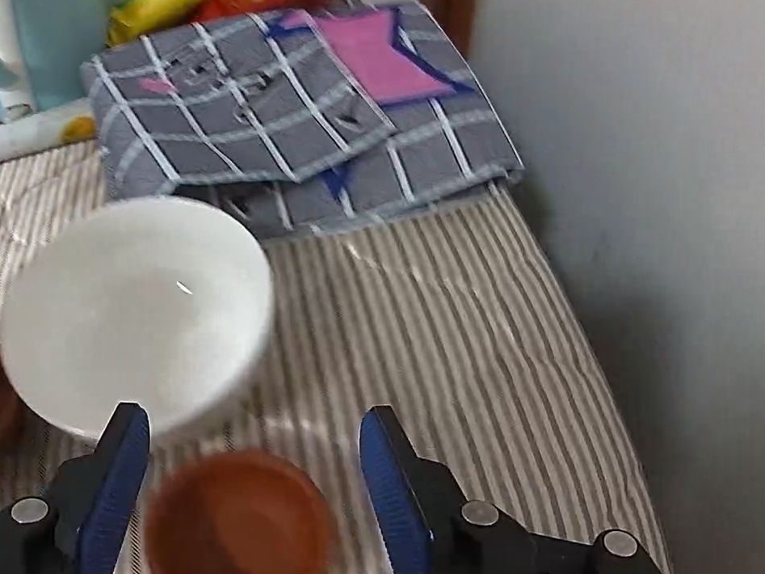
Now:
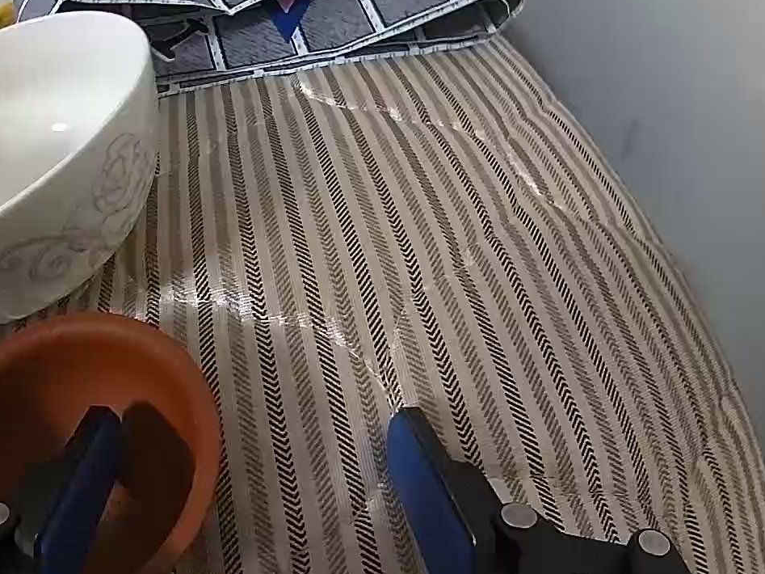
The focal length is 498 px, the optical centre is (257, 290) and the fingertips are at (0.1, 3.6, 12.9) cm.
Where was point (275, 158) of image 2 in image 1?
[334, 313]
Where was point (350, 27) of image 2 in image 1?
[385, 191]
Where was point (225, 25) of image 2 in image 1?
[289, 186]
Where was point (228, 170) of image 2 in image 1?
[302, 323]
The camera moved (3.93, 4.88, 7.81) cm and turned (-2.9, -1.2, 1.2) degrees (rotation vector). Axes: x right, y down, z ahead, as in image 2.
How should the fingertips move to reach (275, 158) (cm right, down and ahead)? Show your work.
Match in image 1: (334, 313)
Lens distortion: small
With the camera's turn undone = (334, 313) rotated by (2.9, 1.2, -1.2) degrees = (345, 286)
Disparity in y = 286 - 158 = 128 px
Pixels from centre = 286 - 290 = -4 px
Depth = (focal length * move down - pixels from centre * move ahead) / disparity = (498 * 4.88 - (-4) * 7.81) / 128 = (2430.24 - (-31.24)) / 128 = 2461.48 / 128 = 19.2 cm
Right of the camera = (x - centre x) * depth / focal length = (275 - 257) * 19.2 / 498 = 0.7 cm
Down from the camera = (y - centre y) * depth / focal length = (158 - 290) * 19.2 / 498 = -5.1 cm
From the fingertips = (right, down, depth) - fingertips = (0.7, -5.1, 19.2) - (0.1, 3.6, 12.9) = (0.6, -8.7, 6.3) cm
Would the fingertips close on that exact spot? no
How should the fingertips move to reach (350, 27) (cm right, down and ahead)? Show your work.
Match in image 1: (385, 191)
Lens distortion: too large to triangulate
Estimated depth: about 21.2 cm
Right of the camera: about 4.5 cm
Down from the camera: about -12.6 cm
From the fingertips = (right, down, depth) - fingertips = (4.5, -12.6, 21.2) - (0.1, 3.6, 12.9) = (4.4, -16.2, 8.3) cm
Would the fingertips close on that exact spot? no
